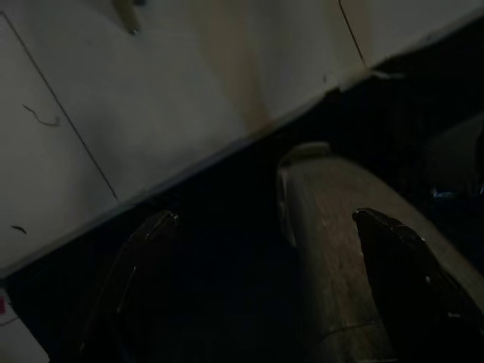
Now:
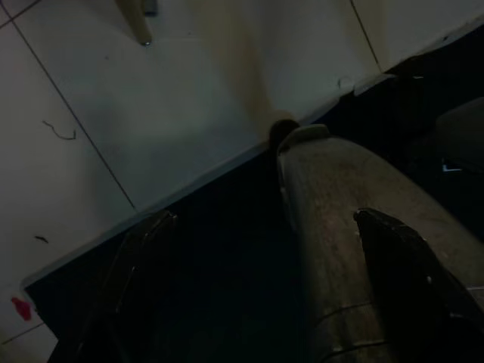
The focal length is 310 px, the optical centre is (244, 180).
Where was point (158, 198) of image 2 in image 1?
[142, 189]
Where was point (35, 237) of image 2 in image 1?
[12, 226]
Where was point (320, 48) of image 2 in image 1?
[307, 43]
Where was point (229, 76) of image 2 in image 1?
[217, 68]
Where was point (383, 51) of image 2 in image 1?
[368, 48]
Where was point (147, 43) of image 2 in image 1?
[135, 31]
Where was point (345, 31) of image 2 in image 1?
[333, 27]
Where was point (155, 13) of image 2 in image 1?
[144, 2]
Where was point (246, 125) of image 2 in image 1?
[233, 118]
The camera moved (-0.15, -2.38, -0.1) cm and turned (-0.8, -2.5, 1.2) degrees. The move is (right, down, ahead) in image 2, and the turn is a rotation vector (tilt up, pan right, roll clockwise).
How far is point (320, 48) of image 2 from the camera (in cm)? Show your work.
Match in image 1: (307, 43)
Lens distortion: small
With the camera's turn undone = (307, 43) rotated by (0.8, 2.5, -1.2) degrees = (319, 35)
Shift in y = 35 − 48 = -13 px
Pixels from centre = 35 − 180 = -145 px
Depth = (focal length × move down − pixels from centre × move ahead) ÷ shift = (310 × (-2.38) − (-145) × (-0.1)) ÷ (-13) = (-737.8 − 14.5) ÷ (-13) = -752.3 ÷ (-13) = 57.9 cm
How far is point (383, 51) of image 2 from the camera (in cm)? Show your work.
Match in image 1: (368, 48)
Lens distortion: small
With the camera's turn undone = (368, 48) rotated by (0.8, 2.5, -1.2) degrees = (382, 38)
Shift in y = 38 − 51 = -13 px
Pixels from centre = 38 − 180 = -142 px
Depth = (focal length × move down − pixels from centre × move ahead) ÷ shift = (310 × (-2.38) − (-142) × (-0.1)) ÷ (-13) = (-737.8 − 14.2) ÷ (-13) = -752 ÷ (-13) = 57.8 cm
